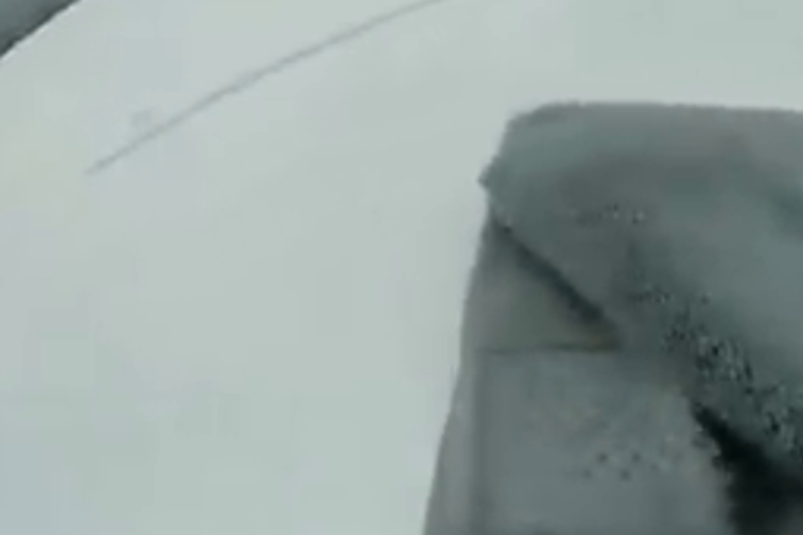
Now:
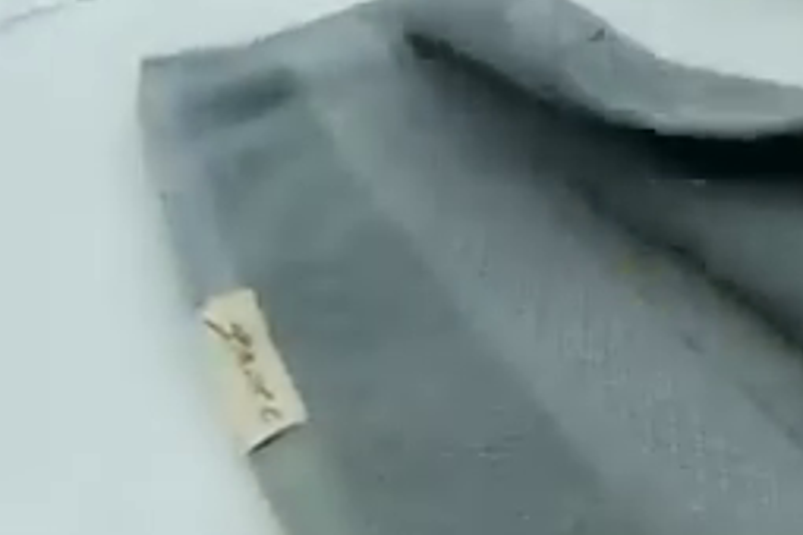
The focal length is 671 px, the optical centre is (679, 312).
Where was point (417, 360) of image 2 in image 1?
out of view
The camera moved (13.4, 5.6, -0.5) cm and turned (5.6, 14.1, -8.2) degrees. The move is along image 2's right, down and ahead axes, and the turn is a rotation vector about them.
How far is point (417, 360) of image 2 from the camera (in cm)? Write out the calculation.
Same point in image 1: out of view, so can't triangulate
Depth by eye: about 15.2 cm
